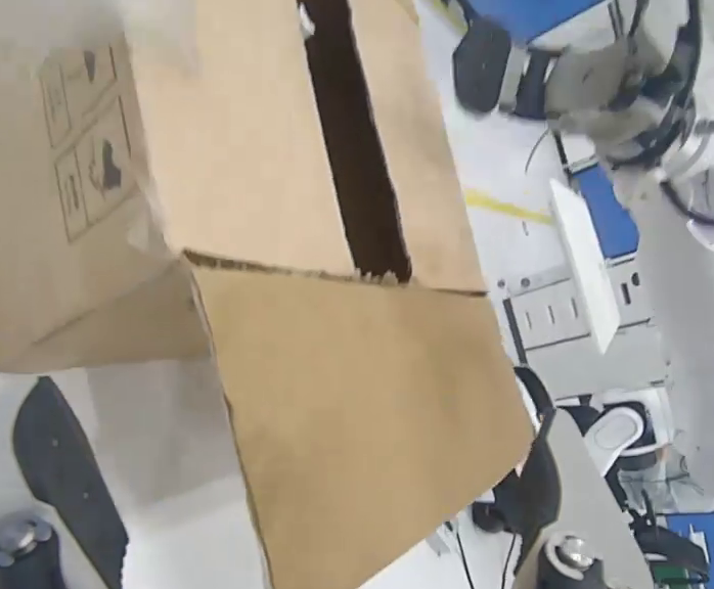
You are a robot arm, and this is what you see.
1. What depth does the camera see the surface at 633,110 at? I need it in cm. No need to be exact.
approx. 35 centimetres
2. For this image, determine the depth of the surface at 113,100. I need it in cm. No need to be exact.
approx. 17 centimetres
3. What is the distance between the camera and the surface at 174,71? I need it in cm. No need to be exact.
approx. 18 centimetres
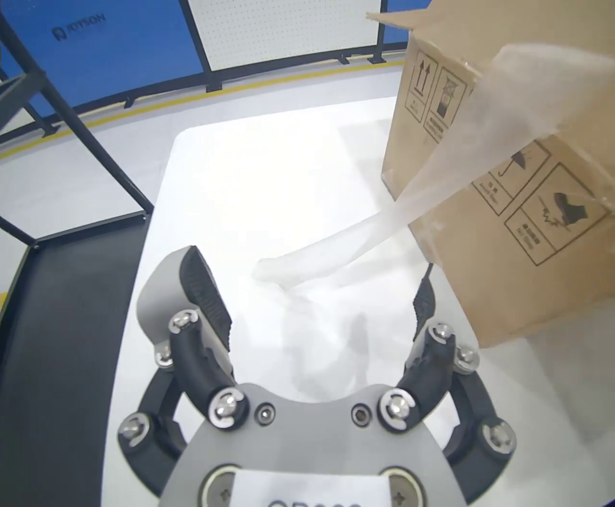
4. What depth does the camera see the surface at 154,287 at? I need it in cm. No need to be exact.
approx. 8 centimetres
5. For this image, determine the depth of the surface at 228,67. I need it in cm. No need to be exact.
approx. 181 centimetres
6. What is the distance between the camera and the surface at 91,90? I need it in cm. No need to be exact.
approx. 162 centimetres
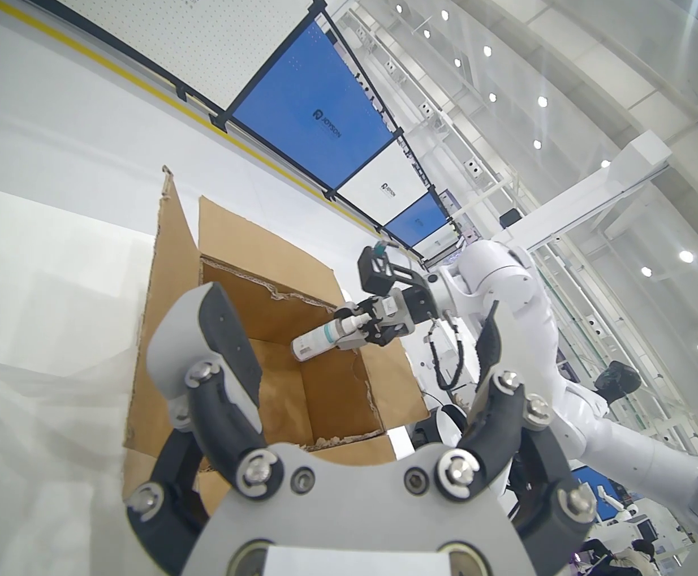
7. What depth does the camera see the surface at 456,123 at? I need it in cm. No need to be exact.
approx. 610 centimetres
8. For this image, determine the depth of the surface at 103,248. I need it in cm. No need to be exact.
approx. 40 centimetres
9. What is the distance between the camera and the surface at 531,193? I need it in cm. No need to be exact.
approx. 548 centimetres
